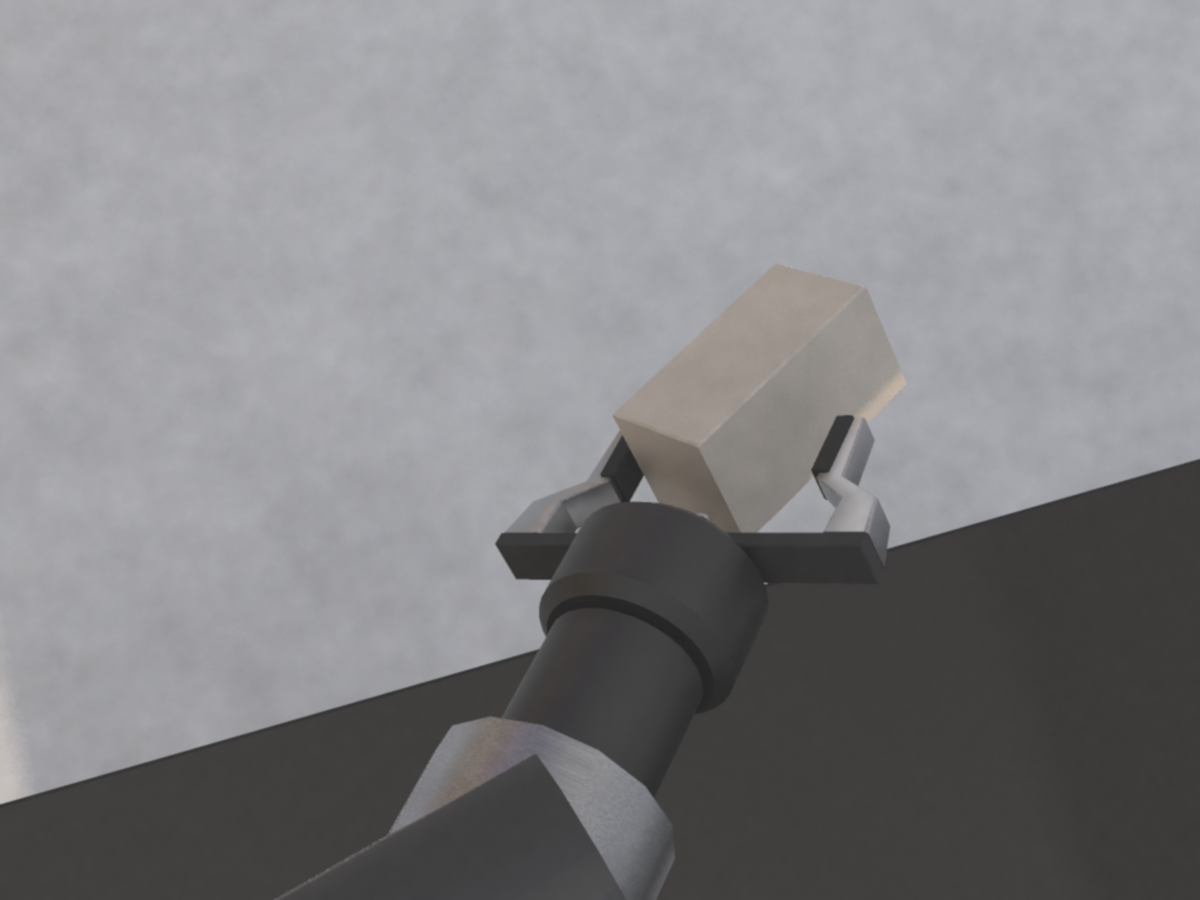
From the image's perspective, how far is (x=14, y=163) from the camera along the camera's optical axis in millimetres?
1560

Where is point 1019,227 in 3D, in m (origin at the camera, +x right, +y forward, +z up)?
(0.309, 1.533, 0.164)

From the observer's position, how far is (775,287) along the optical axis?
71.0 cm

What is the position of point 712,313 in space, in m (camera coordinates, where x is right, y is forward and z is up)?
(0.082, 1.514, 0.099)

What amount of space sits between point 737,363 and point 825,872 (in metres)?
0.209

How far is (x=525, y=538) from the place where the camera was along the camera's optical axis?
0.683 m

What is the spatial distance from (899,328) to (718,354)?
0.836m

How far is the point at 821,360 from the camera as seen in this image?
0.684m

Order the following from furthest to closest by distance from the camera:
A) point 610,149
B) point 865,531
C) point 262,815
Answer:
point 610,149, point 262,815, point 865,531

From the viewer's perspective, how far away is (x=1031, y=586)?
2.648 ft

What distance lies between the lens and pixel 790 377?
677 millimetres

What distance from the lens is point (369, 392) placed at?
4.912 feet

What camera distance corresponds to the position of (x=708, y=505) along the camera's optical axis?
68.6 cm

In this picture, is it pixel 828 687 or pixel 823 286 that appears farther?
pixel 828 687

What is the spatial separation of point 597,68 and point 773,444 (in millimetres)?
947

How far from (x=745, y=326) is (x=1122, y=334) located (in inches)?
34.30

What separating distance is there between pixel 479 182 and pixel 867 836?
0.868 metres

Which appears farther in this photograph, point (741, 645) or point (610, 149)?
point (610, 149)

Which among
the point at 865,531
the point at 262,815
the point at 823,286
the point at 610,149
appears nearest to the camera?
the point at 865,531

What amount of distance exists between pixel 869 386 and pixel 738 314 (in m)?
0.051

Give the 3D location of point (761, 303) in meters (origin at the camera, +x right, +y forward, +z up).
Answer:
(0.055, 0.706, 0.050)

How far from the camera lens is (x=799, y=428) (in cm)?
68.6
